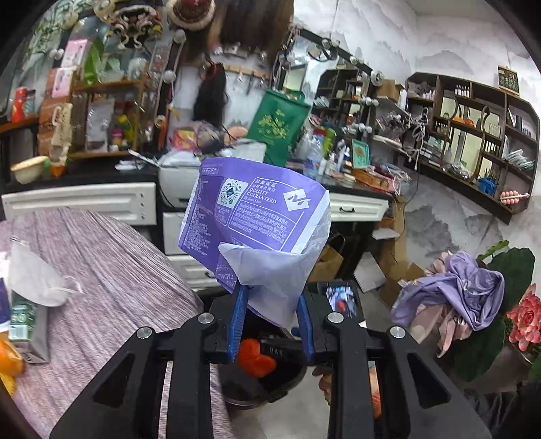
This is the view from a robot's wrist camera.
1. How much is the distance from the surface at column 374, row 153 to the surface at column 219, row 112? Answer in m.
1.104 m
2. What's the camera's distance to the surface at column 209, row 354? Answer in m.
0.062 m
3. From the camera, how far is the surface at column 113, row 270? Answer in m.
0.244 m
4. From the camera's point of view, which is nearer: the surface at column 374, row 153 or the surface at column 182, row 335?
the surface at column 182, row 335
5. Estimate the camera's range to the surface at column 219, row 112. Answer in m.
0.847 m
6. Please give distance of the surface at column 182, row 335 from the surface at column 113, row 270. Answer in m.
0.276 m
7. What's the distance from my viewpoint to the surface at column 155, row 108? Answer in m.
0.697 m
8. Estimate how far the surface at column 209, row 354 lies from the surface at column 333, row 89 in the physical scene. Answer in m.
2.713 m
